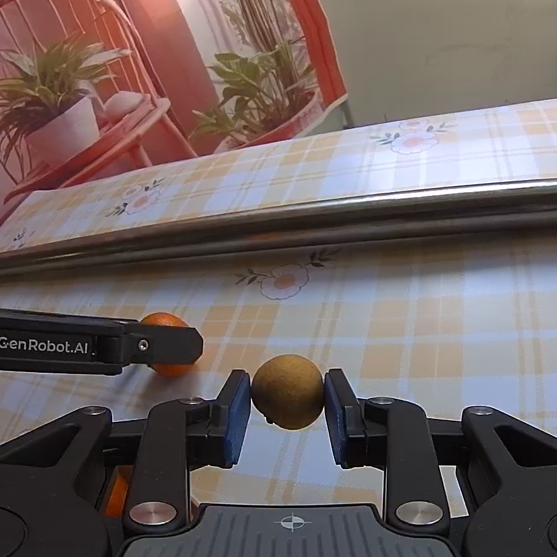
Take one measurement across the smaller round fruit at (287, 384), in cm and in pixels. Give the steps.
Actual size: about 2.3 cm
Edge pixels: (286, 354), (289, 429)
Apparent size = sqrt((289 - 286)^2 + (429 - 354)^2) = 75 px
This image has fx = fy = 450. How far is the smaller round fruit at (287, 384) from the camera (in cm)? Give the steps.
Depth = focal length * actual size / apparent size = 450 * 2.3 / 75 = 13.8 cm
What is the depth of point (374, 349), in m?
0.219
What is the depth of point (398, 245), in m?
0.265
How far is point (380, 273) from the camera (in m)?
0.255
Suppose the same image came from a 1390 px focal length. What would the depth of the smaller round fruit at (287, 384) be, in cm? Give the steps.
Depth = focal length * actual size / apparent size = 1390 * 2.3 / 75 = 42.6 cm
